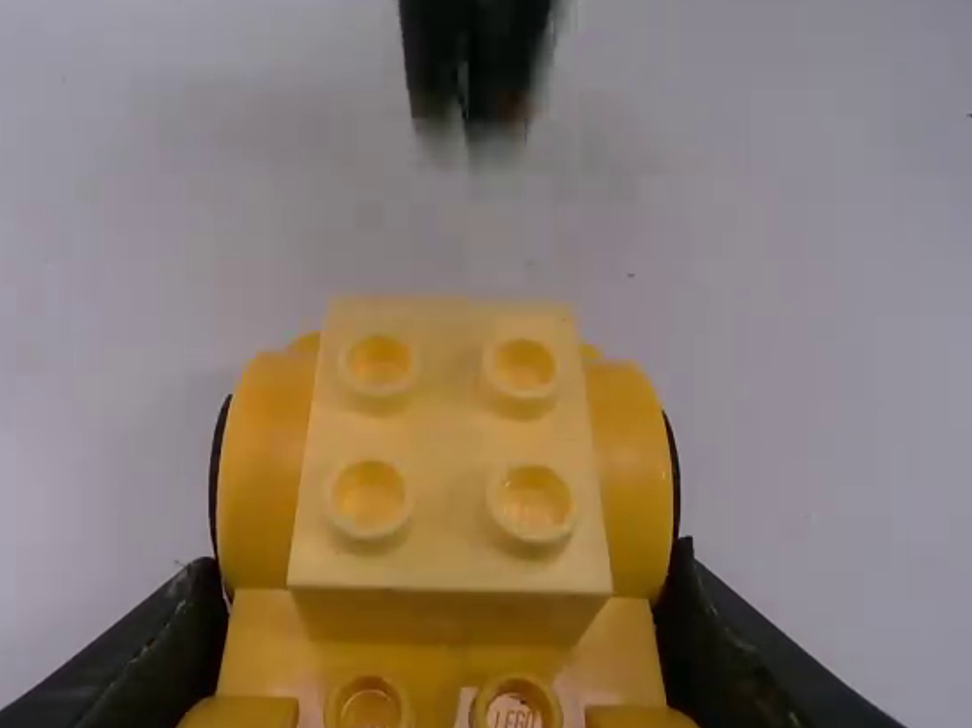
| measured fingertip distance to the yellow Duplo-style block at <449, 522> | 3.3 cm. |
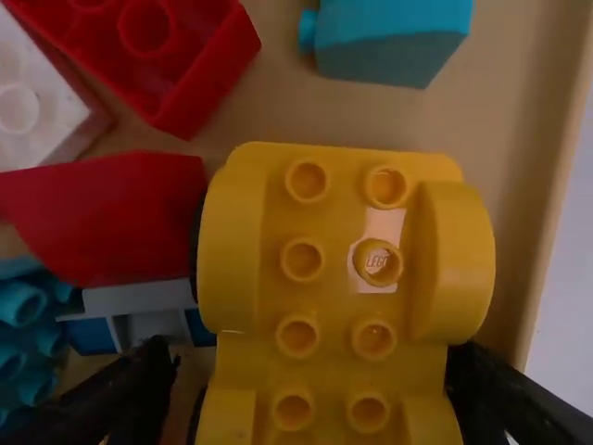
| measured fingertip distance to the light-blue block at <387, 42> | 7.7 cm. |
